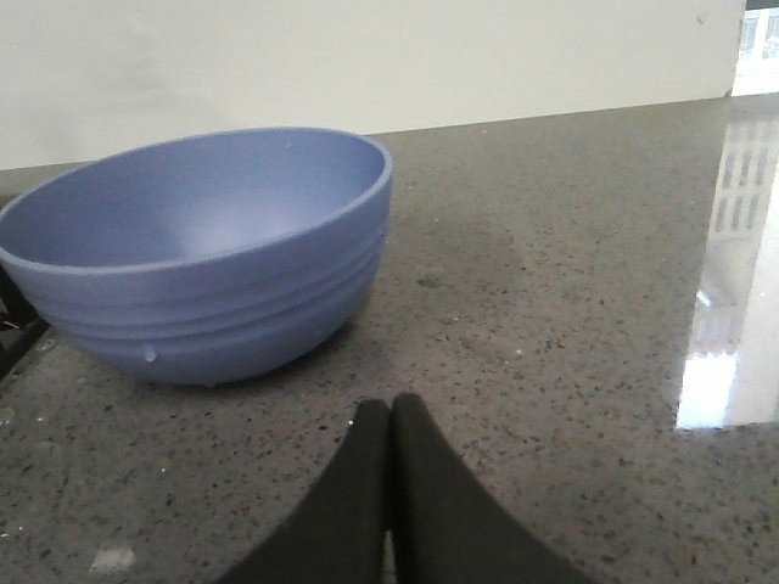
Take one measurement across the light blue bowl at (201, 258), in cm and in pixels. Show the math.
True size: about 12.0 cm
Opposite edges: (20, 288), (385, 232)
Size in the image = sqrt((385 - 20)^2 + (288 - 232)^2) = 369 px
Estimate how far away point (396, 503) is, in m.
0.093
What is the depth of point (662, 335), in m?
0.241
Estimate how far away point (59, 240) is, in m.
0.247
